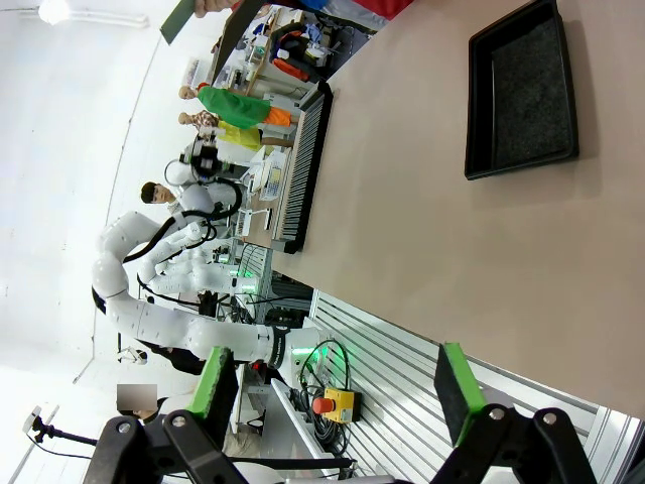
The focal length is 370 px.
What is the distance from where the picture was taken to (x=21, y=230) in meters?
4.147

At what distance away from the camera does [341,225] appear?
0.733 m

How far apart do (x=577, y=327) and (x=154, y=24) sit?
237.58 inches

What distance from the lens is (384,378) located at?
74.3cm

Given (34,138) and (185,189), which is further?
(34,138)

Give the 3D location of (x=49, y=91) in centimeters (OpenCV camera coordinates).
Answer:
(-412.2, -240.1, 394.6)

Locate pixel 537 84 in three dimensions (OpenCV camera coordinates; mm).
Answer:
(213, -166, 291)

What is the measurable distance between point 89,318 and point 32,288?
107.9 centimetres

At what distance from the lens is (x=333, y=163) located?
85.1 cm

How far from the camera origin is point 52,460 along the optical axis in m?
2.303

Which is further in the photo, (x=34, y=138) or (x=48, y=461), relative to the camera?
(x=34, y=138)

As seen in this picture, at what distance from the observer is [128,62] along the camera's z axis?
4.333 m

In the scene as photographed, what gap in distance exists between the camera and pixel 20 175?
4000 millimetres

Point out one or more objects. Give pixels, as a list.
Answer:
- PCB (179, 20)

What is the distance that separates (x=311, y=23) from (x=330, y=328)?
144.34 inches

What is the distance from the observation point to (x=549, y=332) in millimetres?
263

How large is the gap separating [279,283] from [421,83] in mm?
1910

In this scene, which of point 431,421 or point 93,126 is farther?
point 93,126
